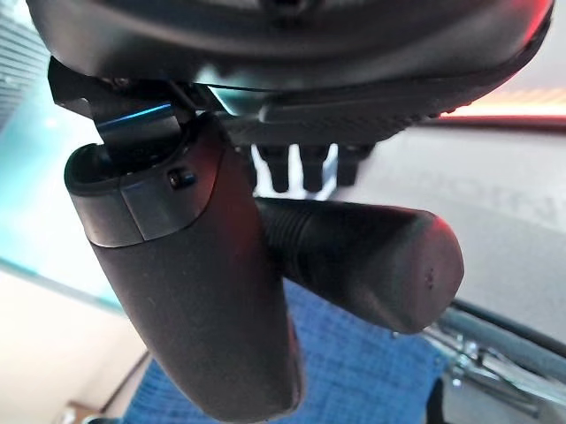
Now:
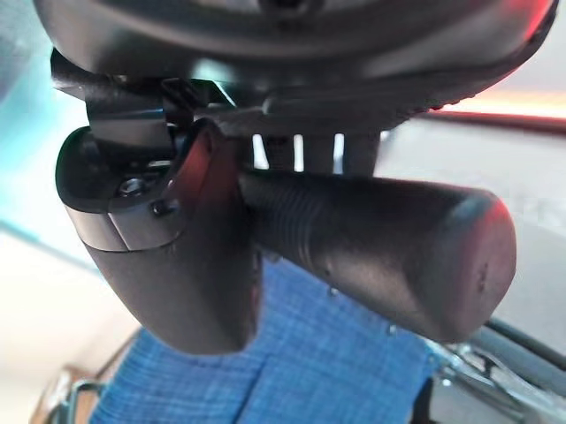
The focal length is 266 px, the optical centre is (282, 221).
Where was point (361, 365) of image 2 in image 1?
[369, 371]
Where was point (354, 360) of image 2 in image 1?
[361, 367]
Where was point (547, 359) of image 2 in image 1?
[548, 348]
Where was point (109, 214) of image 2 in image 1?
moved
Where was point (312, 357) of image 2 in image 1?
[320, 367]
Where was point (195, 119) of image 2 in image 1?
on the gripper
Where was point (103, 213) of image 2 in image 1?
moved
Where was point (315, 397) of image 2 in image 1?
[327, 408]
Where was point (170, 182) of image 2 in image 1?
moved
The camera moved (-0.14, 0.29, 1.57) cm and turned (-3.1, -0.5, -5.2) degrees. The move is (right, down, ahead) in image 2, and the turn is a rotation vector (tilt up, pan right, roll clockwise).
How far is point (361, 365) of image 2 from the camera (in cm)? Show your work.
Same point in image 1: (369, 371)
Lens distortion: small
Corrected for the turn = (369, 371) rotated by (3.1, 0.5, 5.2) degrees = (356, 360)
Shift in x = 356 − 361 = -5 px, too small to triangulate
Estimated depth ≈ 30.5 cm
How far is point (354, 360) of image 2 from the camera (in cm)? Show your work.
Same point in image 1: (361, 367)
Lens distortion: small
Corrected for the turn = (361, 367) rotated by (3.1, 0.5, 5.2) degrees = (349, 356)
Shift in x = 349 − 354 = -5 px, too small to triangulate
Estimated depth ≈ 29.9 cm
